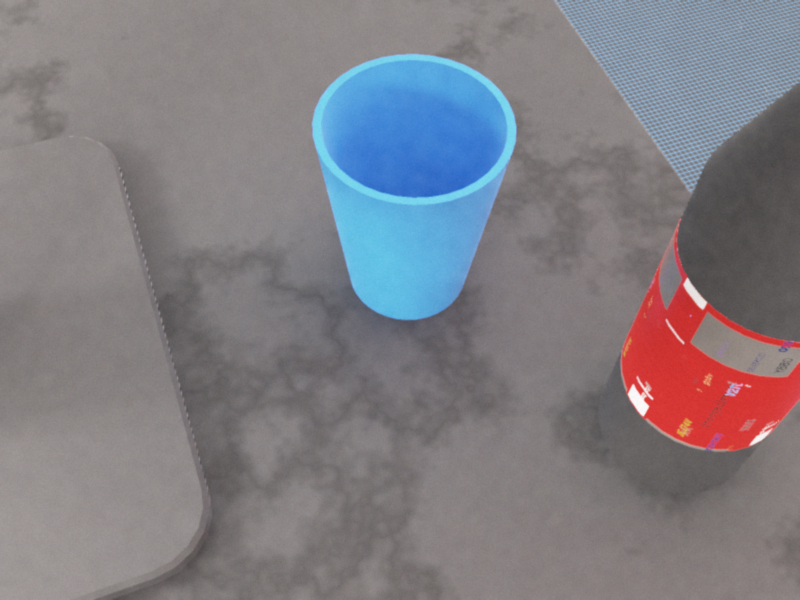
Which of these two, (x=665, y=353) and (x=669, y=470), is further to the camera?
(x=669, y=470)

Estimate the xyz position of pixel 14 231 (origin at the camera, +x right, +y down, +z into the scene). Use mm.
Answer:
(-168, -30, 398)

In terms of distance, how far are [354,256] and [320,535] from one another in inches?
4.22

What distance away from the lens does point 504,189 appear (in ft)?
1.410

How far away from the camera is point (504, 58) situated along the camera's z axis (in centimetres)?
47.8

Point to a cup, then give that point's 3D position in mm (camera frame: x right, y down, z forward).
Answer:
(412,154), at (5, -61, 380)

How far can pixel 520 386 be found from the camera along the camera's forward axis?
373mm

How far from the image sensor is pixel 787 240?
22.9cm

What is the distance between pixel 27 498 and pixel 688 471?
0.241 metres

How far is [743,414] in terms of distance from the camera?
29.2cm

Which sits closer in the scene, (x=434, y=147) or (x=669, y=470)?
(x=669, y=470)

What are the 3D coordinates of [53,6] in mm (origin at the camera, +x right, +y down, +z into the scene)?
(-187, -158, 493)

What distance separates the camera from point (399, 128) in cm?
36.9

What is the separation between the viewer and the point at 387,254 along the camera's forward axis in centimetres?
34.1

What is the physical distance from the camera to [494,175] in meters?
0.314

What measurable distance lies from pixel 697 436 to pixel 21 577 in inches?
9.37

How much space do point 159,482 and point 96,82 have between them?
227 mm

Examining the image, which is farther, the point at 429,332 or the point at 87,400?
the point at 429,332
